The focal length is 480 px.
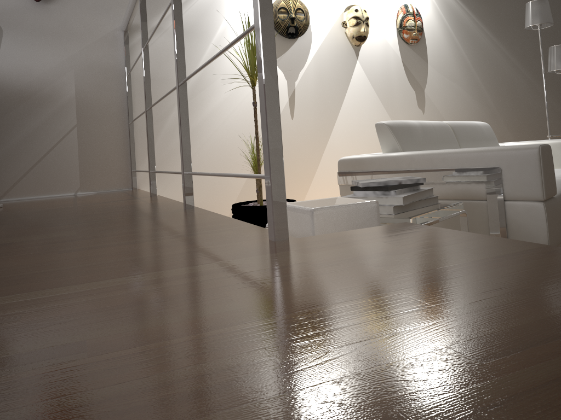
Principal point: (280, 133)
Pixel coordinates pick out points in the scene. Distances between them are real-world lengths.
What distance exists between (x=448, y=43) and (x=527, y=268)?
3.79 metres

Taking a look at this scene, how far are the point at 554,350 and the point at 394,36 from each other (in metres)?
3.69

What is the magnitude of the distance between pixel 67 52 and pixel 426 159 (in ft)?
7.11

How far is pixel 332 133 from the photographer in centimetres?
357

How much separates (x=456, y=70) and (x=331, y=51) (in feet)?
4.00

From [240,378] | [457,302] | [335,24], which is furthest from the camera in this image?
[335,24]

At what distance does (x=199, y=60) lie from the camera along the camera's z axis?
10.5ft

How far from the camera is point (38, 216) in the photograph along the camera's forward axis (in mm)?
1653

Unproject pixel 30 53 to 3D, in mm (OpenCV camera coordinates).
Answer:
(-1461, -465, 2803)

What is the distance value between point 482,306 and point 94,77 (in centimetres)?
286

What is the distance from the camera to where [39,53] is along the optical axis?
2823 mm

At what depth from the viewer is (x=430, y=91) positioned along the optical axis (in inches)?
156

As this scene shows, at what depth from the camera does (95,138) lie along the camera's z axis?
2.91 meters

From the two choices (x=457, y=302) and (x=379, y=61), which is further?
(x=379, y=61)

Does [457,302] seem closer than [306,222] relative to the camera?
Yes

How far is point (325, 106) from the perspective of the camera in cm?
356

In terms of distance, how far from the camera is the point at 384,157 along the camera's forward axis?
2147mm

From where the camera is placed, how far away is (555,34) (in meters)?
4.62

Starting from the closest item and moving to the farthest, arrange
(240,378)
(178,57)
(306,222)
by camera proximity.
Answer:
(240,378), (306,222), (178,57)

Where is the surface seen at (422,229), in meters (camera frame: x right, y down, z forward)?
(0.26, 0.18, 0.89)

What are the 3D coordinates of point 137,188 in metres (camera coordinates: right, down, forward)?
(-0.89, 0.35, 2.99)

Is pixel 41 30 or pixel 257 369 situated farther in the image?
pixel 41 30

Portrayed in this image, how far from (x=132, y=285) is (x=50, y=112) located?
2507 millimetres
